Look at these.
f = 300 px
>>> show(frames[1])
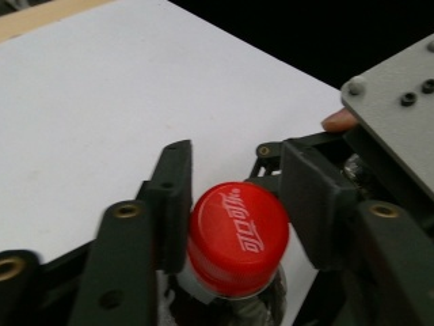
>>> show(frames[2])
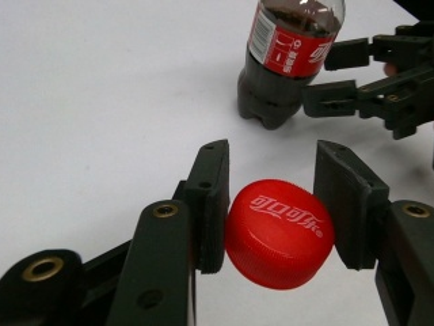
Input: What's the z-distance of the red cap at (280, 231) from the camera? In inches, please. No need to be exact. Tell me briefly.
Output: The red cap at (280, 231) is at a depth of 3 inches.
